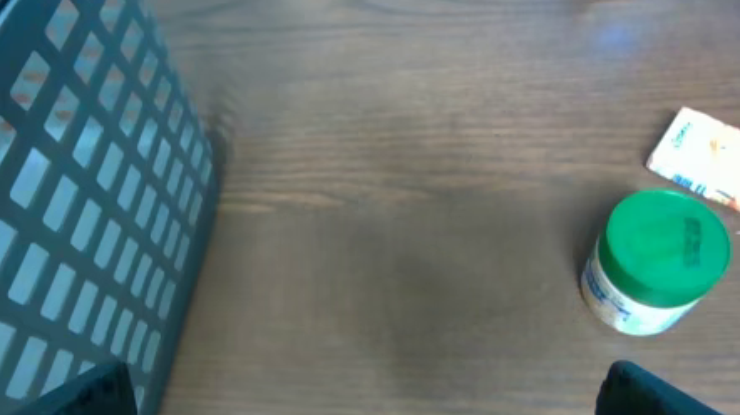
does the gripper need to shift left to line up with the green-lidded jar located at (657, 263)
no
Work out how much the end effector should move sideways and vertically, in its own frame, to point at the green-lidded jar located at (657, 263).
16.5 cm right; 9.4 cm down
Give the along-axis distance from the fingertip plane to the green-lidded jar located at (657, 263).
about 18.6 cm
